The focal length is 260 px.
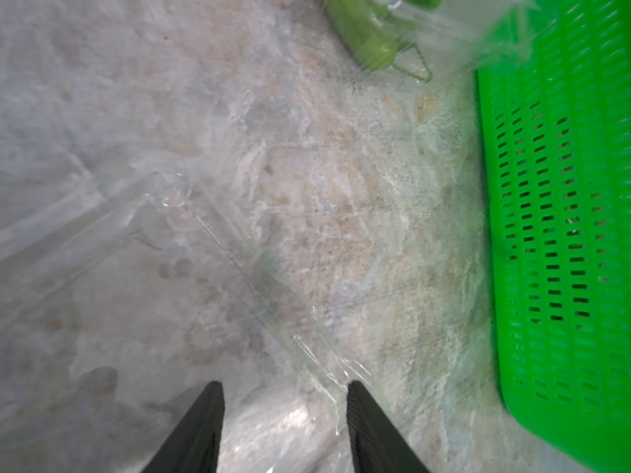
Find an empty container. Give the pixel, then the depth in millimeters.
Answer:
(159,246), 106 millimeters

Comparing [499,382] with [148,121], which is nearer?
[148,121]

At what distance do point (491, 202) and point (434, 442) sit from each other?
167 mm

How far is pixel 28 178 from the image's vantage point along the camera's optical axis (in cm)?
8.6

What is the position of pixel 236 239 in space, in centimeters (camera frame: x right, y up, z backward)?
(-3.9, -0.1, -12.3)

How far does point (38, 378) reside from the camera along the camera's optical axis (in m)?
0.081

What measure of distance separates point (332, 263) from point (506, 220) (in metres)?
0.147

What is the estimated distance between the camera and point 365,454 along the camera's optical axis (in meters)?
0.076

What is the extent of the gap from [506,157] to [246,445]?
0.801ft

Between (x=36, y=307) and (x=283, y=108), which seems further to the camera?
(x=283, y=108)

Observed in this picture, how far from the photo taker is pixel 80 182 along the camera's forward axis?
0.094 metres

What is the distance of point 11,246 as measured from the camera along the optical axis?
81mm

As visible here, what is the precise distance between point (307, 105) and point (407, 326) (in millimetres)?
140

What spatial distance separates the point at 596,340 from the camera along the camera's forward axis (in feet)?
0.533

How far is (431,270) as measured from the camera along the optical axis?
7.51 inches

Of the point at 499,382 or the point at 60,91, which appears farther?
the point at 499,382

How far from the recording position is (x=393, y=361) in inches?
6.44

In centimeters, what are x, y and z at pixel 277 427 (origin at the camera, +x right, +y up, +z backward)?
(-1.8, -8.4, -12.2)
